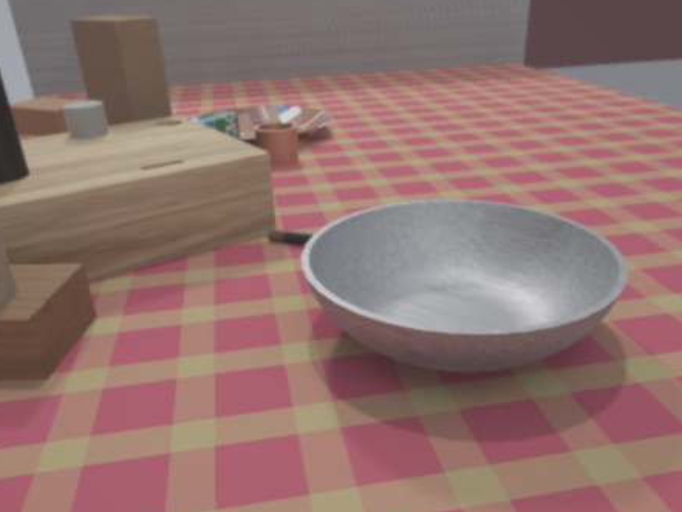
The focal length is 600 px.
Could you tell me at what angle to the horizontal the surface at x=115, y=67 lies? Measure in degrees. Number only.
89

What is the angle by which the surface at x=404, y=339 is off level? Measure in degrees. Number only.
71

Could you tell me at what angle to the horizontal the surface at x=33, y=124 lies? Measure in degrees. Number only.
90

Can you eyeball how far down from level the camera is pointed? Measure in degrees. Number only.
24

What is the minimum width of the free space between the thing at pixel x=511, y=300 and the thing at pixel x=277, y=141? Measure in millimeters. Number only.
235

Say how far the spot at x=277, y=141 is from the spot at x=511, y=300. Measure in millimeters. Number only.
303

